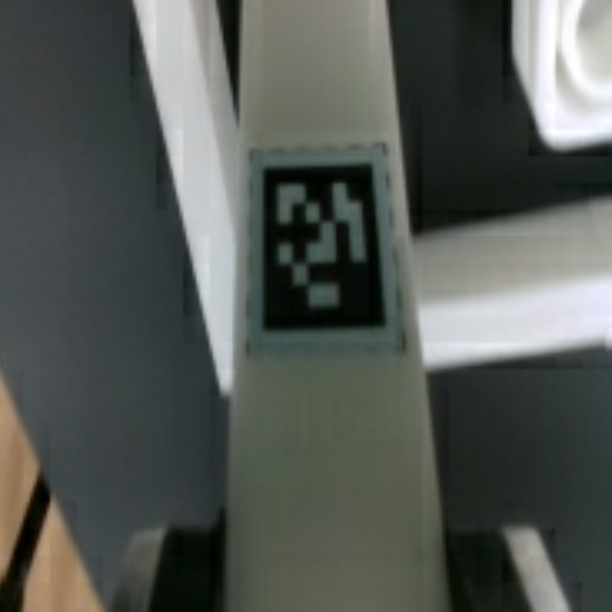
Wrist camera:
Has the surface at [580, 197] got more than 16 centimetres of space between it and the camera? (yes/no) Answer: Yes
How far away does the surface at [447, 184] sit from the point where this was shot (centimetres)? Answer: 23.5 centimetres
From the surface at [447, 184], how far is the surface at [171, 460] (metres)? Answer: 0.177 metres
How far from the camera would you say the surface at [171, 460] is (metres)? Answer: 0.305 metres
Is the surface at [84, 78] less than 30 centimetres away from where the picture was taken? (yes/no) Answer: Yes
